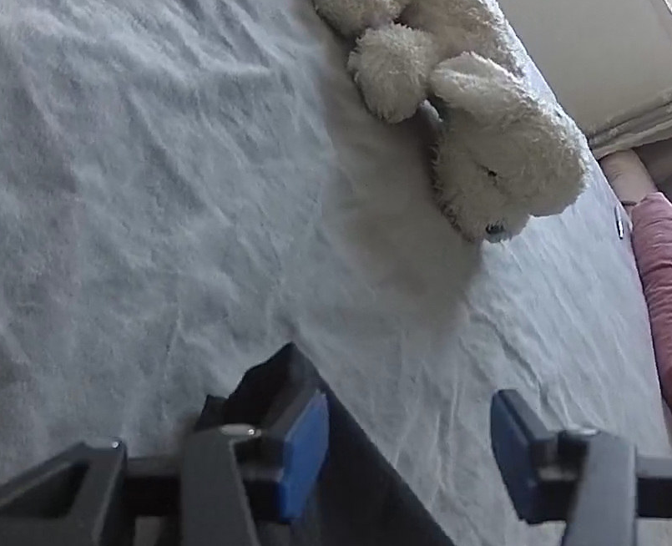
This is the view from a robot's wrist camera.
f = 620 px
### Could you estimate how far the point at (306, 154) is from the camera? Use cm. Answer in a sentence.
The camera is separated from the point at (306, 154) by 33.1 cm.

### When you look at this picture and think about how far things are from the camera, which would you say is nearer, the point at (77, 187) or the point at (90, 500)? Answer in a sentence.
In the comparison between the point at (77, 187) and the point at (90, 500), the closer to the camera is the point at (90, 500).

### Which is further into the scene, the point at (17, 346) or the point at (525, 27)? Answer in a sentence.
Of the point at (17, 346) and the point at (525, 27), the one sitting further away is the point at (525, 27).

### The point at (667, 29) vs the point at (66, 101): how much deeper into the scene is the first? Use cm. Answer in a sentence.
With the point at (66, 101) set to zero depth, the point at (667, 29) sits at 179.0 cm.

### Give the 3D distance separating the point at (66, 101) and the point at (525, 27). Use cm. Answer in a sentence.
A straight line from the point at (66, 101) to the point at (525, 27) would be 228.1 cm long.

